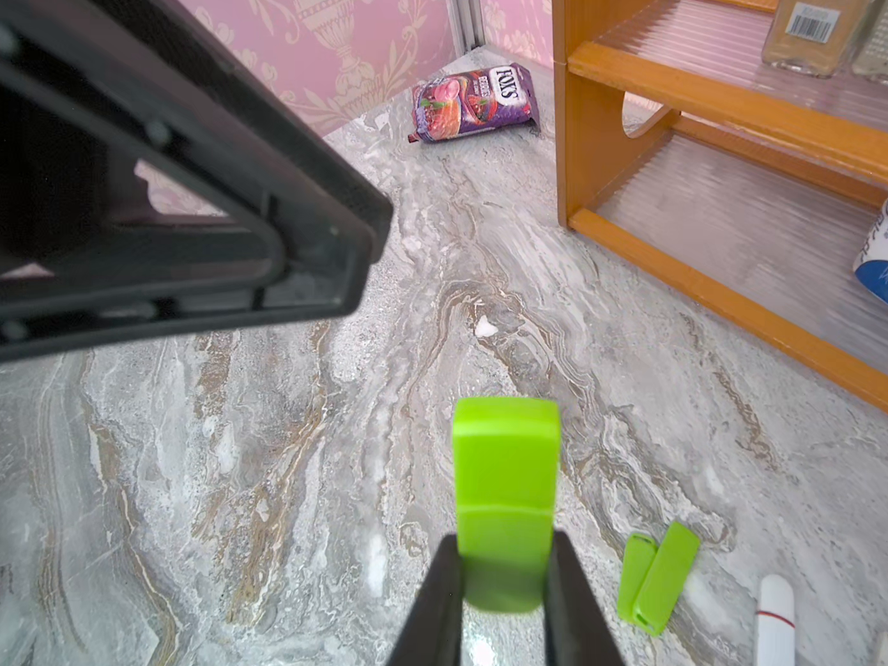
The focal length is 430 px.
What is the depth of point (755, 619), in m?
0.238
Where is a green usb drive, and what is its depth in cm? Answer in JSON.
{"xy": [641, 546], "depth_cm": 26.1}
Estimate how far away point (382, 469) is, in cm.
31.1
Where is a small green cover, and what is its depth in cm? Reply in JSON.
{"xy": [505, 431], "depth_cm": 7.0}
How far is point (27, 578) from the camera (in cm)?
29.9
